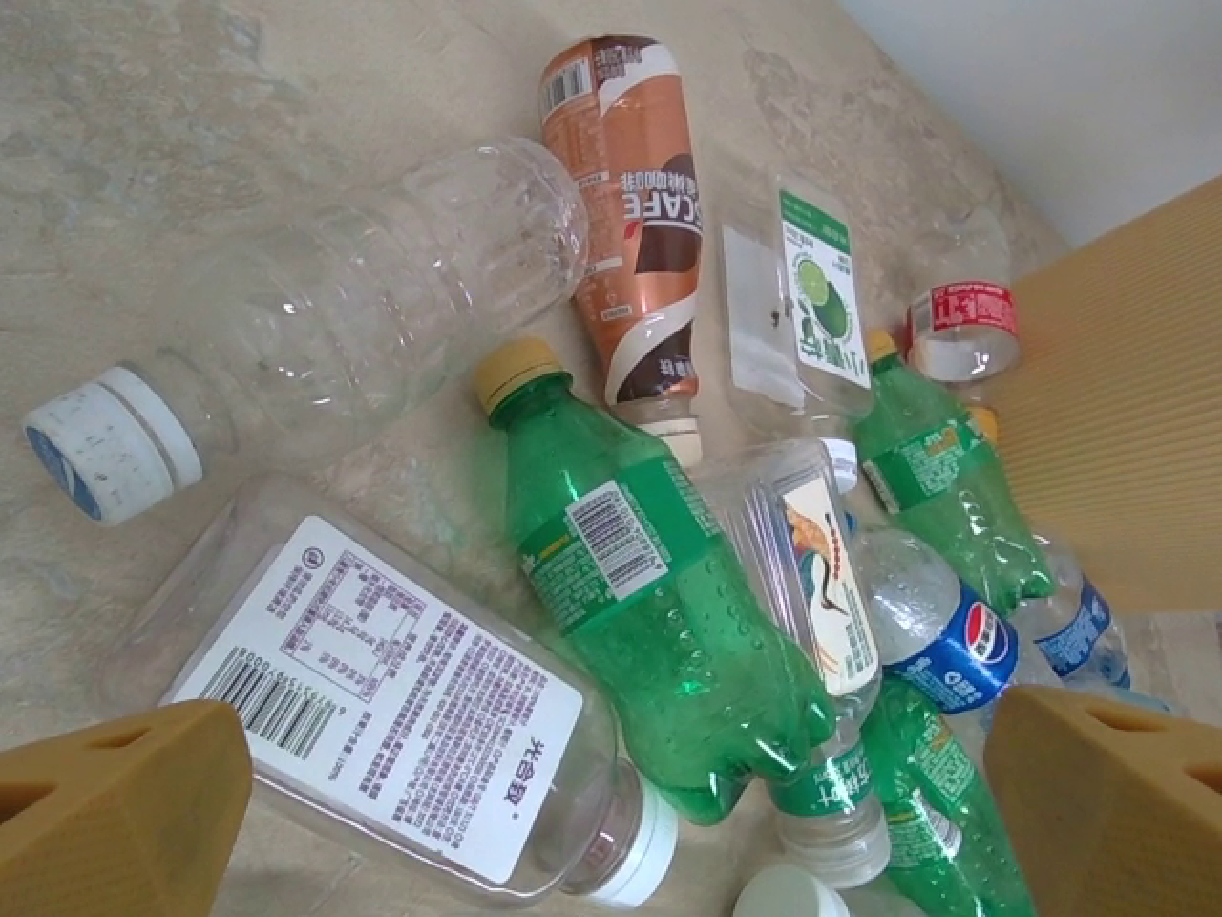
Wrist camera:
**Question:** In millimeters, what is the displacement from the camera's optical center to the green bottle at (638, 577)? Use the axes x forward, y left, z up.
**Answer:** 212, -10, -35

